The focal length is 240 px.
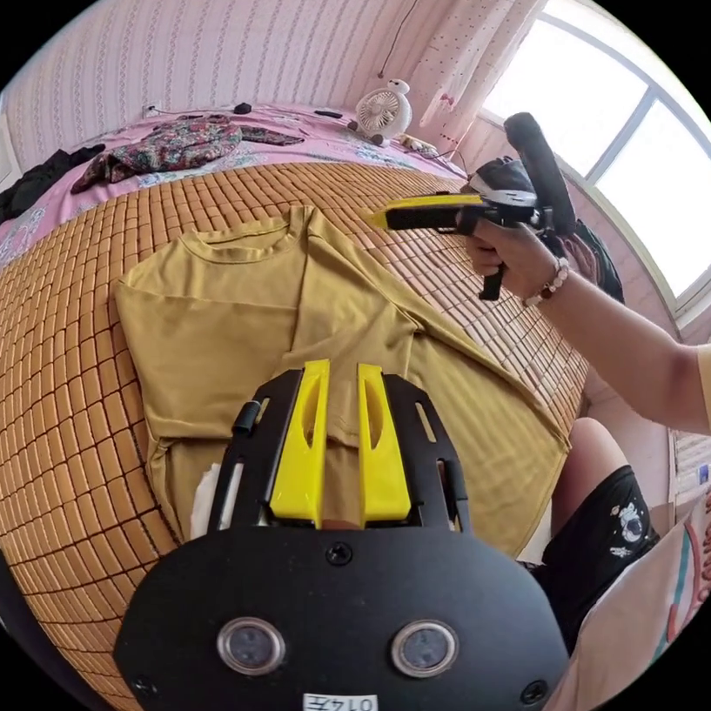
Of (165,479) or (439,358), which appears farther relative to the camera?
(439,358)

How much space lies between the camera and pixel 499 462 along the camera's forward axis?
0.276m

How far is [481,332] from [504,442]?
186 millimetres

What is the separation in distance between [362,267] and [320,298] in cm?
10.0

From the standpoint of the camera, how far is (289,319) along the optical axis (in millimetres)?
284

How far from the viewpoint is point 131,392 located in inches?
7.23

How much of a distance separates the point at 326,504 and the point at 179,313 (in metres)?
0.262

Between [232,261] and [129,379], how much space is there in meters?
0.202

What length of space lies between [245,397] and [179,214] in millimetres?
366

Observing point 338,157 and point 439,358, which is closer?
point 439,358

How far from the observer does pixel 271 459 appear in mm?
70

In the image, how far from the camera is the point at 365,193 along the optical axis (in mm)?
512

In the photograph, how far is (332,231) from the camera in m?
0.393

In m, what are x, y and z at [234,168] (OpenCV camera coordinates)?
(-0.287, -0.452, 0.443)

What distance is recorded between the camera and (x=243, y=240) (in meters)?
0.327

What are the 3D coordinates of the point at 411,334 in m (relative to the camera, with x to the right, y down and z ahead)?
(0.076, -0.029, 0.329)

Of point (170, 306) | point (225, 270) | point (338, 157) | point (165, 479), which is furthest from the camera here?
point (338, 157)

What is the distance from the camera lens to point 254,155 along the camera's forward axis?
497mm

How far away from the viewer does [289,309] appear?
29.1 cm

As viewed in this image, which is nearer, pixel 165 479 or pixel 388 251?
pixel 165 479

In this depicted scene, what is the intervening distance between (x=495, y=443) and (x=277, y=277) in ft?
1.222

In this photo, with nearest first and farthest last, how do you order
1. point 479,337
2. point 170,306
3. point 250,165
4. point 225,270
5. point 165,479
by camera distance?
1. point 165,479
2. point 170,306
3. point 225,270
4. point 479,337
5. point 250,165

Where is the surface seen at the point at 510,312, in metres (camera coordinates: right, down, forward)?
(0.330, -0.092, 0.457)
